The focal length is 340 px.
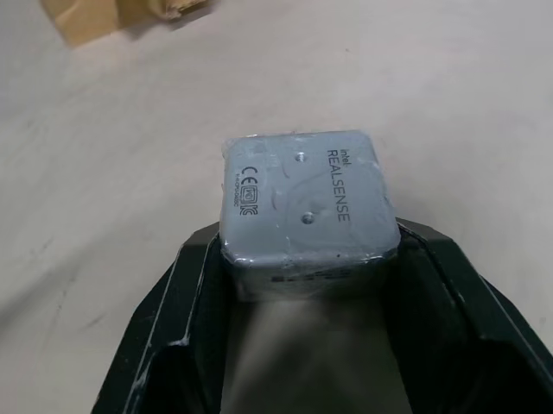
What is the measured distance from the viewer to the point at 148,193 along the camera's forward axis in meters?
0.116

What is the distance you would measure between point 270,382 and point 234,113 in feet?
0.324

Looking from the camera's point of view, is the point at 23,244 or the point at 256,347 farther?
the point at 23,244

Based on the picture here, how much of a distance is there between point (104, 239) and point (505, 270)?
0.117 metres

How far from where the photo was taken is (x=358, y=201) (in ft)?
0.264

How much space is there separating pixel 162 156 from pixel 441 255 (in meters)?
0.098

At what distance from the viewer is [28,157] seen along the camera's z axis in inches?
5.13

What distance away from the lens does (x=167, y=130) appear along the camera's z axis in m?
0.134

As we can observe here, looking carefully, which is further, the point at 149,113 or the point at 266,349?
the point at 149,113

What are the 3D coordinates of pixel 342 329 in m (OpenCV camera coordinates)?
(0.018, 0.031, 0.087)

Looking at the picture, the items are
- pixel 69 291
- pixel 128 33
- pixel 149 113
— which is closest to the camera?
pixel 69 291

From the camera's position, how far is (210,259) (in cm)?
7.2

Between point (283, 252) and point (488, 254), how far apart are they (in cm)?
6.3

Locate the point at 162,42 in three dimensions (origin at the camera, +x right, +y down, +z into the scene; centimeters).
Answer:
(-5.4, -8.2, 17.0)

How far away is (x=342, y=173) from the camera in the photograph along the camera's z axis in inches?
3.38

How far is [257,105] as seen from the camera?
0.456 feet

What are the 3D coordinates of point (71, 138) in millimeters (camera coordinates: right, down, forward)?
(-79, -27, 135)

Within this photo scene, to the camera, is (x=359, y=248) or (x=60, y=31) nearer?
(x=359, y=248)

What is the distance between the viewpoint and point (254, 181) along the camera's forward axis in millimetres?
86

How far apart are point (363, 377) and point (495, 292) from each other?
0.120 feet

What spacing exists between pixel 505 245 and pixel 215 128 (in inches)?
4.12

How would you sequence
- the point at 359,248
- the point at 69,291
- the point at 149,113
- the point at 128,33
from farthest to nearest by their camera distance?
1. the point at 128,33
2. the point at 149,113
3. the point at 69,291
4. the point at 359,248

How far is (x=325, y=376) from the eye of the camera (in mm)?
81
